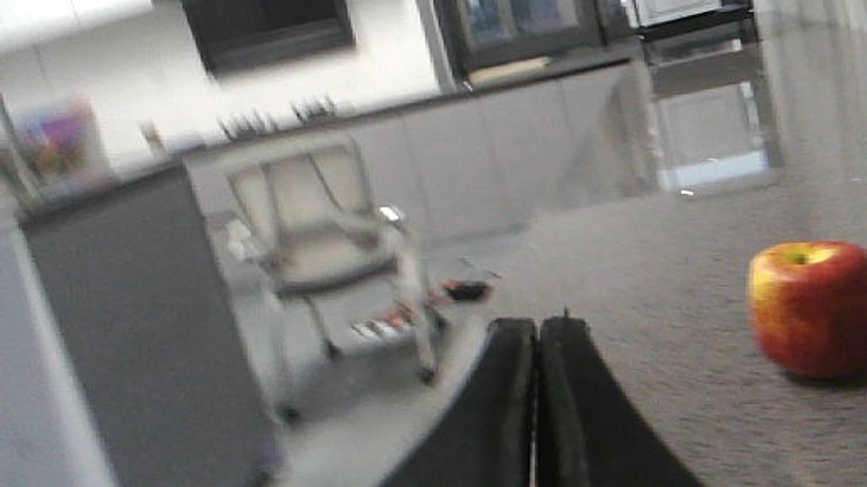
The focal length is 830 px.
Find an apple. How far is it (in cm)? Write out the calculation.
Position in the image: (815, 314)
Opposite edges: (814, 241), (814, 376)
Size in pixels = 376 - 241 = 135 px
Physical size: about 7.0 cm
Distance from the camera = focal length * physical size / size in pixels = 830 * 7.0 / 135 = 43.0 cm
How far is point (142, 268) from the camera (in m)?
2.08
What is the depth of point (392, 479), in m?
0.09
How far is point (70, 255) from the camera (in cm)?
185.2
